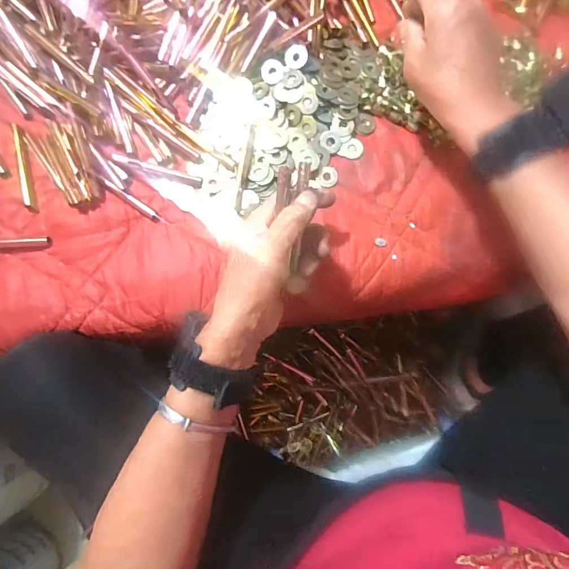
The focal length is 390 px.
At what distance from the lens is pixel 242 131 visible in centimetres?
39.7

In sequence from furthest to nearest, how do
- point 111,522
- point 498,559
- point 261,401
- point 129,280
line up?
point 261,401
point 129,280
point 111,522
point 498,559

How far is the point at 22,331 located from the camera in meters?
0.359

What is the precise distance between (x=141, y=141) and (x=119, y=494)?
31.6cm

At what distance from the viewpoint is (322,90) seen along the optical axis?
0.393 meters

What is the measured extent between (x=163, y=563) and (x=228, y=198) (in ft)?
0.986

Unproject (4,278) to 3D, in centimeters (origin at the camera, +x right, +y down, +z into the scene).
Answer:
(-26.7, -0.6, 37.6)

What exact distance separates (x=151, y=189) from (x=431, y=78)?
27.2 cm

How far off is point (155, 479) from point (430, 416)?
574 mm

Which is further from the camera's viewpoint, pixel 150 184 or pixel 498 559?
pixel 150 184

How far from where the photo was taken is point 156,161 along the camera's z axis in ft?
1.284

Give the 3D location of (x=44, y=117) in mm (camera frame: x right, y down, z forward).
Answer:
(-241, -168, 397)

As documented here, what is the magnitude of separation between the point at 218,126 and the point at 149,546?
36.5 centimetres

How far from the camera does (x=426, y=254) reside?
1.256 ft

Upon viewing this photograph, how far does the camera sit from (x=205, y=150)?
39.6cm

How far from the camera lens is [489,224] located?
383 millimetres

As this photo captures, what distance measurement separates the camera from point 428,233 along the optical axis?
0.387 meters

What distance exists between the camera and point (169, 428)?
290 millimetres

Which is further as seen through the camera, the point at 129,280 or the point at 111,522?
the point at 129,280

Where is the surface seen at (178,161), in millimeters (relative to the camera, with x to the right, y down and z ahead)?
(-106, -123, 396)

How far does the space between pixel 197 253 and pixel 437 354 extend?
0.557 m

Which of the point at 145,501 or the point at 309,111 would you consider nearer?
the point at 145,501

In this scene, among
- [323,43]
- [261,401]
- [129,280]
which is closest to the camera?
[129,280]
